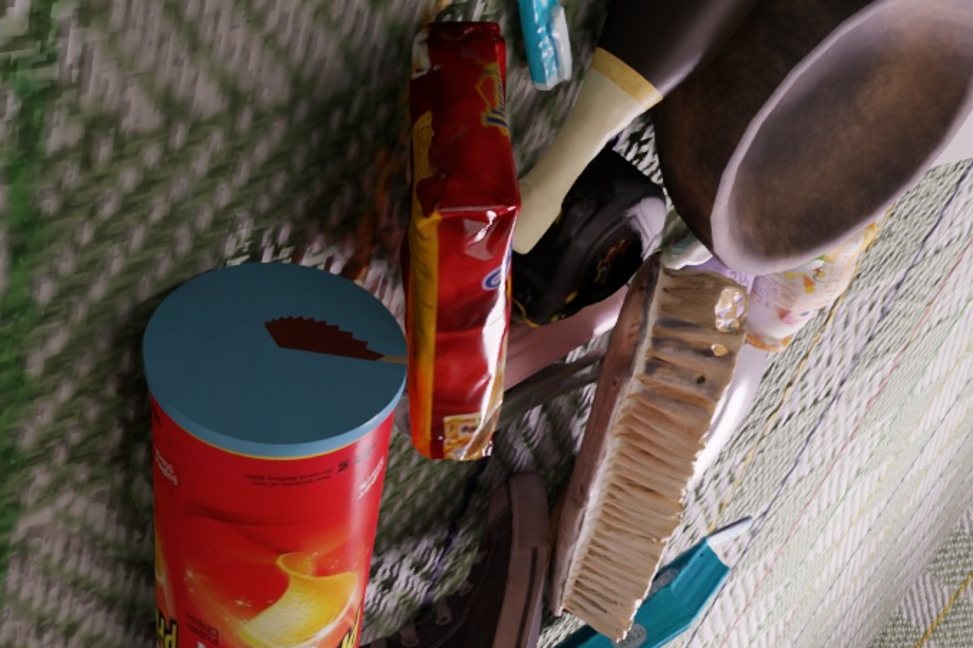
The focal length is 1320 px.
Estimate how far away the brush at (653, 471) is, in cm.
64.3
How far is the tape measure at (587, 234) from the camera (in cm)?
56.3
